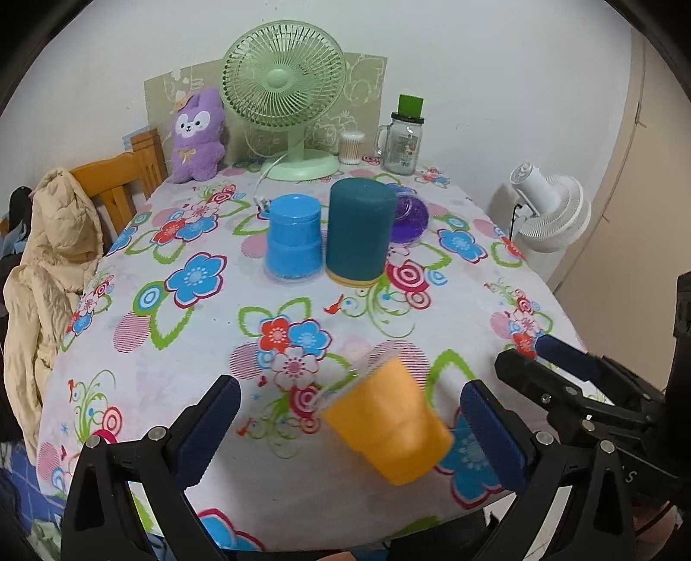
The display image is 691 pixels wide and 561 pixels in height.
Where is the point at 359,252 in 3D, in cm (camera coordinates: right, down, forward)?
(1.1, -4.9, 26.2)

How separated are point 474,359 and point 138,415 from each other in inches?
13.09

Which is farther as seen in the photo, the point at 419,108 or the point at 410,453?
the point at 419,108

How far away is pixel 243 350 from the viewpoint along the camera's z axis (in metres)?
0.233

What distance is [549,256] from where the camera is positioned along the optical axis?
1001 millimetres

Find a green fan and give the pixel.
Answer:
(284, 108)

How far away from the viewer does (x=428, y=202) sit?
467mm

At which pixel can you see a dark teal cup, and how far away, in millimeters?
(358, 233), 246 millimeters

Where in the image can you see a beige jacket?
(46, 267)

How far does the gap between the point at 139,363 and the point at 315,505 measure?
0.216 metres

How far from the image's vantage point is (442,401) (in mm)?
212

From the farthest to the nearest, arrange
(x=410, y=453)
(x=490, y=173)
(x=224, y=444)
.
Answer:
(x=490, y=173), (x=224, y=444), (x=410, y=453)

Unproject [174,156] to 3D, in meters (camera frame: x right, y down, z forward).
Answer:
(-0.398, -0.332, 0.444)

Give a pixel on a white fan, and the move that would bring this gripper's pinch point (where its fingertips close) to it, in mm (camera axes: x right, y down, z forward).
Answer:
(548, 212), offset (604, -304, 470)

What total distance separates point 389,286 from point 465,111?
0.643m

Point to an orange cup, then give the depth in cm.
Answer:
(389, 424), 14.1 cm

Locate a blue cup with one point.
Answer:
(293, 245)

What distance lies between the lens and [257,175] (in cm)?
50.8

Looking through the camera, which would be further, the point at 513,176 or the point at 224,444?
the point at 513,176

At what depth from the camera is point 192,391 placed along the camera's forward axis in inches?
7.83

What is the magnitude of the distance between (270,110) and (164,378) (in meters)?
0.425

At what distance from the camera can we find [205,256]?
319mm

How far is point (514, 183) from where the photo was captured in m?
0.615
